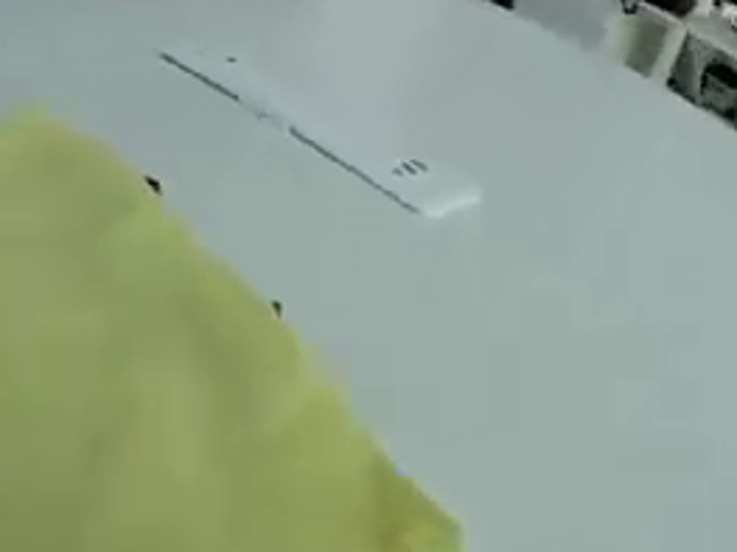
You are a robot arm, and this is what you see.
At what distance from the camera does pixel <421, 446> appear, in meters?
0.208 m
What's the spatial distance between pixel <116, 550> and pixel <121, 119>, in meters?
0.290 m
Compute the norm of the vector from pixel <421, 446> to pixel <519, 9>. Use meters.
2.259 m
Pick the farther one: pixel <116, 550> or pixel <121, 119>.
pixel <121, 119>
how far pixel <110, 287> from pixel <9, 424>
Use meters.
0.076 m
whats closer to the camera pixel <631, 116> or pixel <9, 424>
pixel <9, 424>
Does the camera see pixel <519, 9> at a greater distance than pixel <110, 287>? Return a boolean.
true
